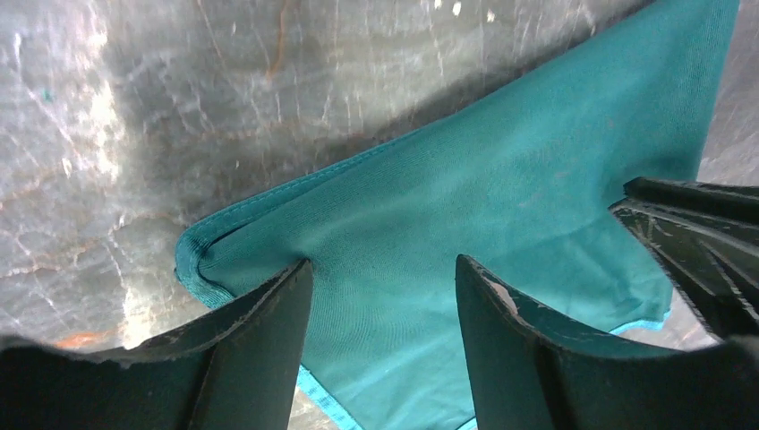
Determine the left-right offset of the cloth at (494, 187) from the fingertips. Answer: 49 millimeters to the right
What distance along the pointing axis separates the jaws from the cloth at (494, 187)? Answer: 34 millimeters
